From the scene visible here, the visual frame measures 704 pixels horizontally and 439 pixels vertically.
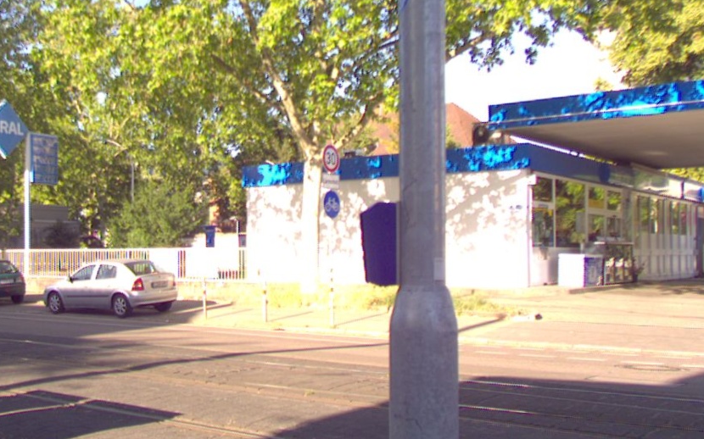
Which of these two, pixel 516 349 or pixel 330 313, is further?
pixel 330 313

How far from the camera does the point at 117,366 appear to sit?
32.5ft

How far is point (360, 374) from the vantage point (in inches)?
378

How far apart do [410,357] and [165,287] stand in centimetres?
1056

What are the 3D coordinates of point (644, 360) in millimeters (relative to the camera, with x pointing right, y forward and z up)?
(3977, 12716, -1926)

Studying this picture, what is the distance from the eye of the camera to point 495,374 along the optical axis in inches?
397

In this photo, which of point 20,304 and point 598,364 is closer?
point 598,364

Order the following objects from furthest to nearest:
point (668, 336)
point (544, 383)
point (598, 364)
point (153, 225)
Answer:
point (153, 225) > point (668, 336) > point (598, 364) > point (544, 383)

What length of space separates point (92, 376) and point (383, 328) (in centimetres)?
920

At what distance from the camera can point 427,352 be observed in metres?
13.2

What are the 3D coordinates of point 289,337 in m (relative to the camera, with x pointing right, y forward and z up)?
(-1.17, 15.64, -2.13)

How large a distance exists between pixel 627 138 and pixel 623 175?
385cm

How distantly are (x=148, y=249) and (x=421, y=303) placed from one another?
592 inches

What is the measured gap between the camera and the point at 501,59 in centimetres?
2128

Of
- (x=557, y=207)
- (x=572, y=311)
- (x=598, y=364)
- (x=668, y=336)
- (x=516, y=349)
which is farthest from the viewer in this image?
(x=557, y=207)

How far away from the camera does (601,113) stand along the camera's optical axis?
75.0ft

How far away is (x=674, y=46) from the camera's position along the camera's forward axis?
53907mm

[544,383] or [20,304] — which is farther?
[20,304]

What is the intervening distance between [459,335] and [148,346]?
21.4ft

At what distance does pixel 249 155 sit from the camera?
63318 millimetres

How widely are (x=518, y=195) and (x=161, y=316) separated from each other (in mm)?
10148

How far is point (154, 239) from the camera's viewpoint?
32.0 metres

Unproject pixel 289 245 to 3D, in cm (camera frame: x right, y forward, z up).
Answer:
(-208, 2796, -83)
